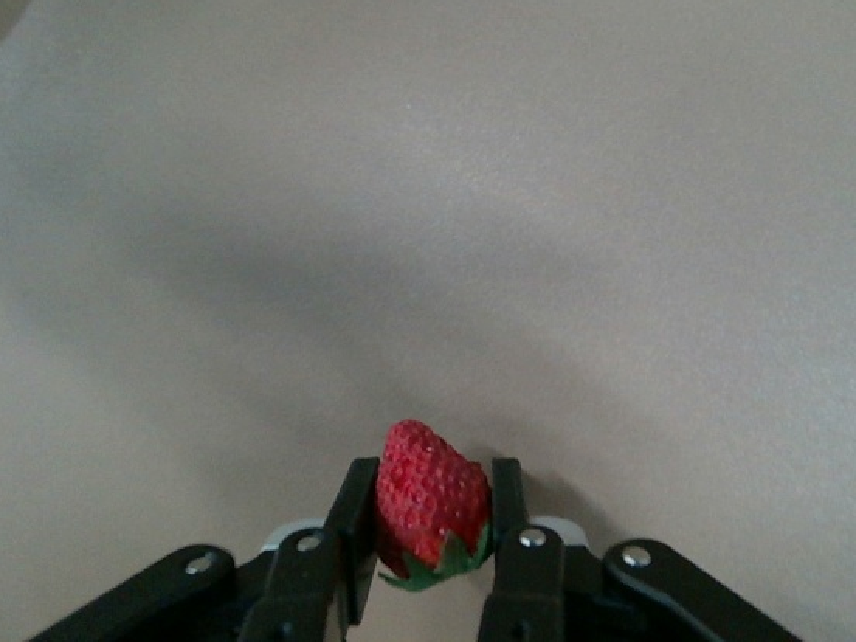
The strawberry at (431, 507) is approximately 2.6 cm in width.
